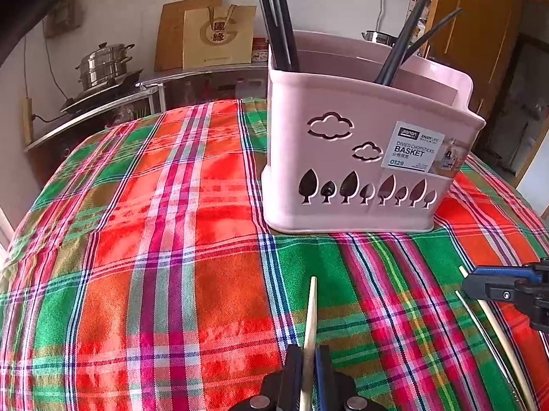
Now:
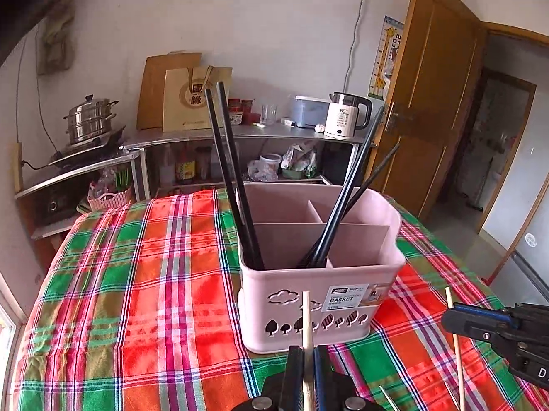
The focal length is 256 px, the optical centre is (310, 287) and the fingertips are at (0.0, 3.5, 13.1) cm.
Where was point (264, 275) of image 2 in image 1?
[306, 80]
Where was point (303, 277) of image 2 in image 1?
[362, 94]
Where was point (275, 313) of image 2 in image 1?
[315, 158]
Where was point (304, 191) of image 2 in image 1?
[354, 43]
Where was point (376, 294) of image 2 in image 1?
[452, 158]
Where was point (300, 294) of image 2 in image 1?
[355, 125]
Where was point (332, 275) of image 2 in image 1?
[401, 103]
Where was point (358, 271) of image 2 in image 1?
[433, 107]
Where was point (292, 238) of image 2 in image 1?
[344, 69]
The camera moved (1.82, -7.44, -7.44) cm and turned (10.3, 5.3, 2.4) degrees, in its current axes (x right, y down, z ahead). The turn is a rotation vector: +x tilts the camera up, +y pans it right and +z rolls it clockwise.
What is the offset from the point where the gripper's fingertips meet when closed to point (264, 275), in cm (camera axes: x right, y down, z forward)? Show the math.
Same point in image 1: (306, 80)
Lens distortion: too large to triangulate
Estimated depth ≈ 18.3 cm
Right of the camera = (x - centre x) × depth / focal length = (264 - 310) × 18.3 / 256 = -3.3 cm
Down from the camera = (y - centre y) × depth / focal length = (275 - 287) × 18.3 / 256 = -0.9 cm
From the fingertips = (right, down, depth) - fingertips = (-3.3, -0.9, 18.3) - (0.0, 3.5, 13.1) = (-3.3, -4.4, 5.2) cm
Would closing now pinch that exact spot? no
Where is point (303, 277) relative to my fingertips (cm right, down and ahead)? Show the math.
Same point in image 1: (362, 94)
Lens distortion: too large to triangulate
Estimated depth ≈ 19.5 cm
Right of the camera = (x - centre x) × depth / focal length = (303 - 310) × 19.5 / 256 = -0.5 cm
Down from the camera = (y - centre y) × depth / focal length = (277 - 287) × 19.5 / 256 = -0.8 cm
From the fingertips = (right, down, depth) - fingertips = (-0.5, -0.8, 19.5) - (0.0, 3.5, 13.1) = (-0.5, -4.3, 6.4) cm
Would closing now pinch that exact spot? no
